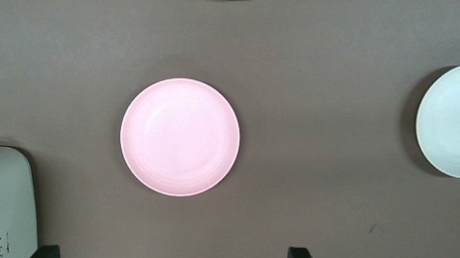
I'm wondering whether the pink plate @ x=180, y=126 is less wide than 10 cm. No
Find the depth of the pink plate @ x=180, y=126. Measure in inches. 26 in
